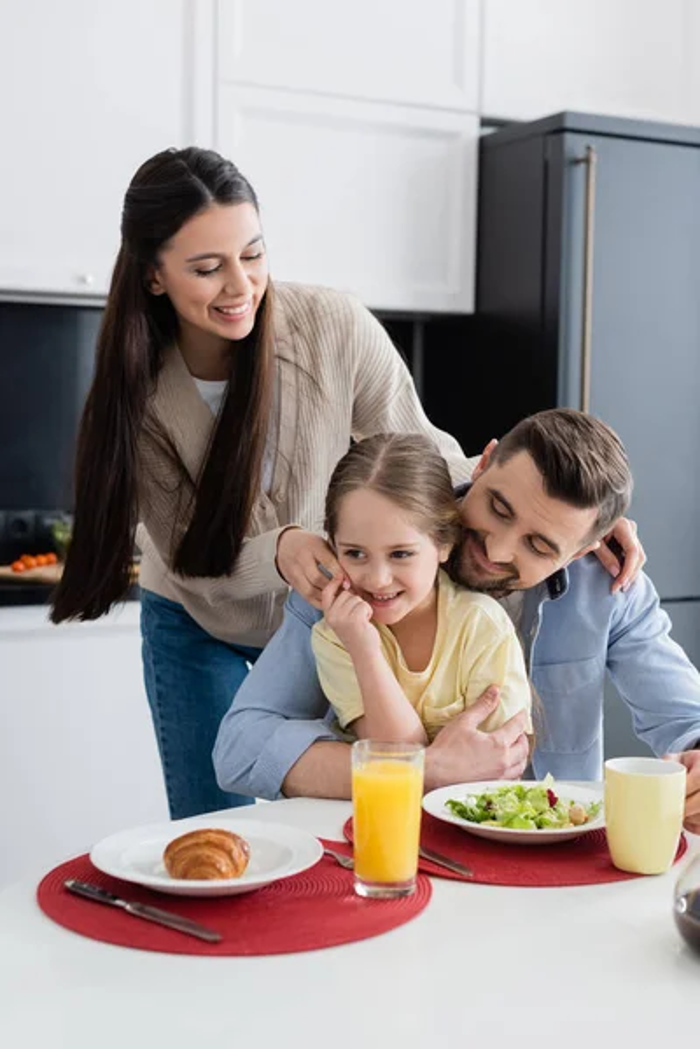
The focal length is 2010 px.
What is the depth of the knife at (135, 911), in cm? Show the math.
Opposite edges: (63, 882), (221, 940)
True size across the line of sight ≈ 16.0 cm
Size in pixels = √((221 - 63)² + (940 - 882)²) = 168 px
Distance = focal length · true size / size in pixels = 2010 · 16.0 / 168 = 191.4 cm
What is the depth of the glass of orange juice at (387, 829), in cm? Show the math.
Opposite edges: (387, 743), (387, 898)
True size across the line of sight ≈ 15.6 cm
Size in pixels = 898 - 743 = 155 px
Distance = focal length · true size / size in pixels = 2010 · 15.6 / 155 = 202.3 cm
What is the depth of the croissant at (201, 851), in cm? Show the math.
Opposite edges: (163, 854), (250, 854)
True size across the line of sight ≈ 8.5 cm
Size in pixels = 250 - 163 = 87 px
Distance = focal length · true size / size in pixels = 2010 · 8.5 / 87 = 196.4 cm
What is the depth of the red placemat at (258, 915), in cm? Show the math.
Opposite edges: (37, 903), (427, 905)
True size across the line of sight ≈ 37.7 cm
Size in pixels = √((427 - 37)² + (905 - 903)²) = 390 px
Distance = focal length · true size / size in pixels = 2010 · 37.7 / 390 = 194.3 cm
